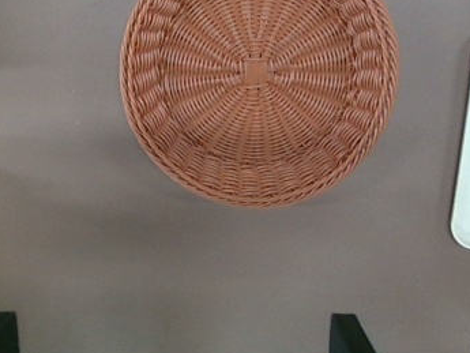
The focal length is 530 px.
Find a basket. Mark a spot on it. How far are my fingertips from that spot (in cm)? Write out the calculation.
Where the fingertips would meet: pixel (178, 321), depth ≈ 16.3 cm
Basket: pixel (260, 52), depth ≈ 59.4 cm
Ahead = object depth - fingertip depth = 59.4 - 16.3 = 43.1 cm
Right of the fingertips ≈ 6.1 cm
Down from the fingertips ≈ -16.4 cm
Total distance = √(ahead² + right² + down²) = √(43.1² + 6.1² + (-16.4)²) = 46.5 cm
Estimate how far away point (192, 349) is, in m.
0.71
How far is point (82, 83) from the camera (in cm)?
62.4
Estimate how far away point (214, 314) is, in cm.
69.3
